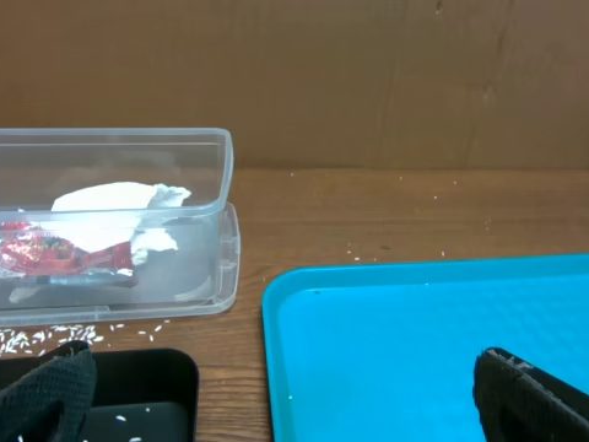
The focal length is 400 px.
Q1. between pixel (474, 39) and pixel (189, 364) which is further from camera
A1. pixel (474, 39)

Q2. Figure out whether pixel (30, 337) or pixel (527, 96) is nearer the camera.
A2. pixel (30, 337)

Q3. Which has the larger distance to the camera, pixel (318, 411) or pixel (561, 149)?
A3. pixel (561, 149)

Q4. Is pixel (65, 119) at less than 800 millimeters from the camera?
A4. yes

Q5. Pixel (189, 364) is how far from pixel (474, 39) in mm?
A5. about 550 millimeters

